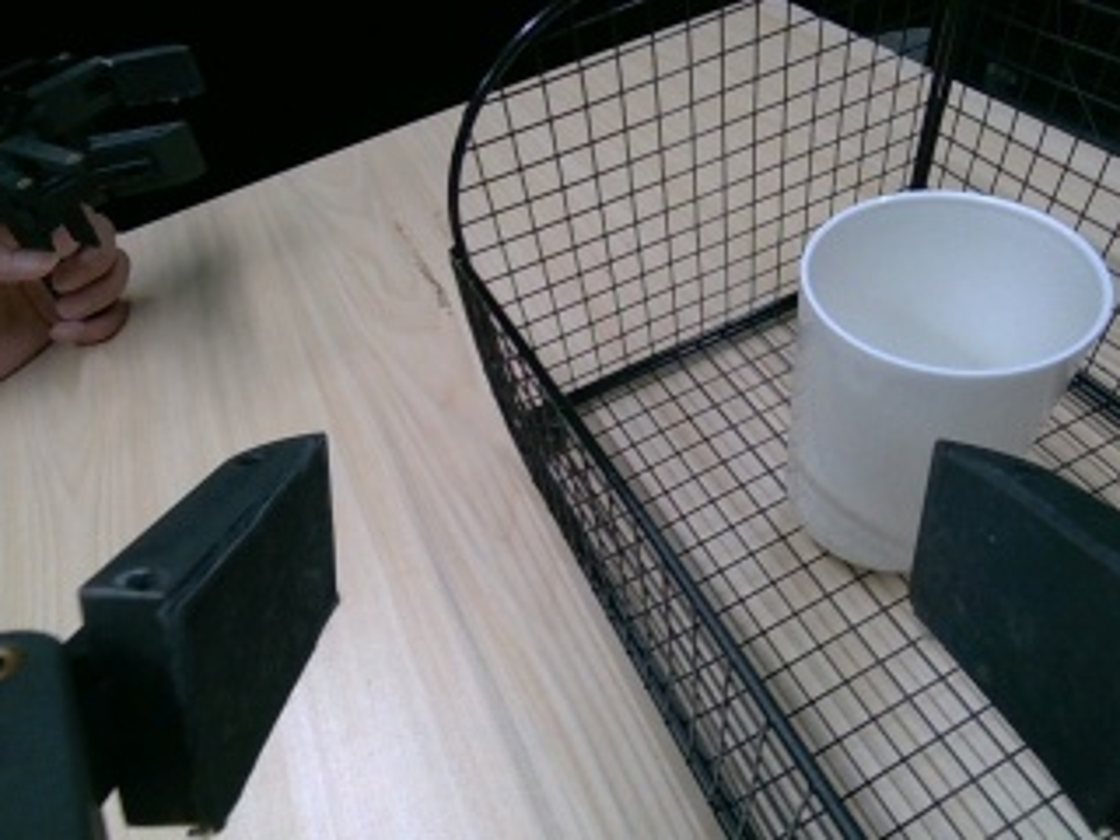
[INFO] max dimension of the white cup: 11 cm
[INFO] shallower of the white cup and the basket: The white cup
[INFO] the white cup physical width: 7 cm
